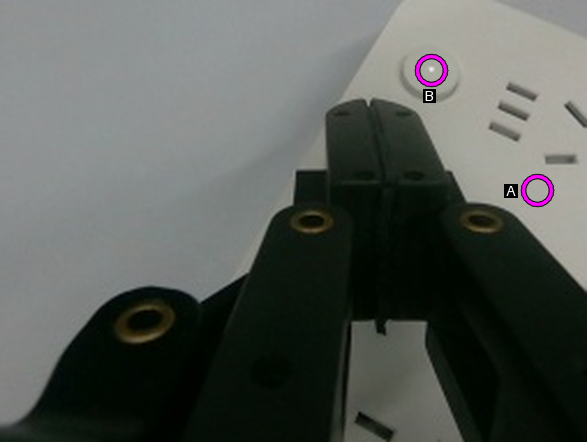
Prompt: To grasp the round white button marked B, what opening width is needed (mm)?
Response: 14

